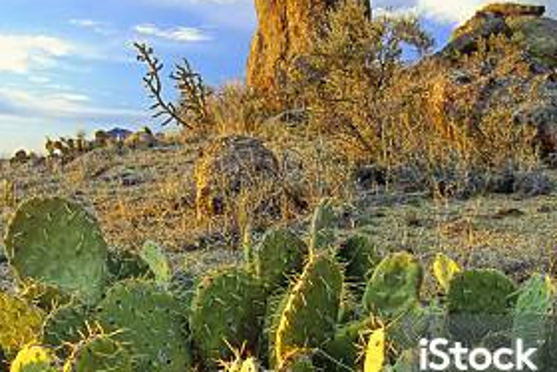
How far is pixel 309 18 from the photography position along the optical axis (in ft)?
58.9

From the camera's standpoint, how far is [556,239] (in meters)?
5.28

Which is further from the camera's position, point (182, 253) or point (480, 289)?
point (182, 253)

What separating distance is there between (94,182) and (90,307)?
9.18 metres

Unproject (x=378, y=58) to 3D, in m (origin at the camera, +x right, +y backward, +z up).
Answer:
(1.19, -9.93, 1.50)

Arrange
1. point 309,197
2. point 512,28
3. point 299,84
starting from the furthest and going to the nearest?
point 512,28 → point 299,84 → point 309,197

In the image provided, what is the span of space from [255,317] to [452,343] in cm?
80

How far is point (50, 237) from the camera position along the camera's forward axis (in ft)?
9.81

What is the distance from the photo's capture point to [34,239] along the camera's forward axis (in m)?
2.99

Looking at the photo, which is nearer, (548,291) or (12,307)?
(548,291)

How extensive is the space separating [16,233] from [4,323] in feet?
1.32

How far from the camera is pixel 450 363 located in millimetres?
1963

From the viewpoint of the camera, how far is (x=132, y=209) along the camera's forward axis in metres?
8.35

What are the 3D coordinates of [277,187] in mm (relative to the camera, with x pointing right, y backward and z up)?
(-9, -7498, -22)

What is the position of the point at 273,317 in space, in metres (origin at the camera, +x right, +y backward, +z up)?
(-0.02, -2.57, -0.41)

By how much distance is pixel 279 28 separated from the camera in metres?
19.1

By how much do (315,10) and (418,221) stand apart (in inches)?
481

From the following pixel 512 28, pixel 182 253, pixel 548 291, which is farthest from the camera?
pixel 512 28

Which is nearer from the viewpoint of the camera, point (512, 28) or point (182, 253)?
point (182, 253)

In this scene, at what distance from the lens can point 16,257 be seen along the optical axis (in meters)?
2.98

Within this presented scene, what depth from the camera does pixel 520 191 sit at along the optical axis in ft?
23.7

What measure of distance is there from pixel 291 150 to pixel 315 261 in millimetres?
8366

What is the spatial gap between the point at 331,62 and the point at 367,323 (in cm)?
810
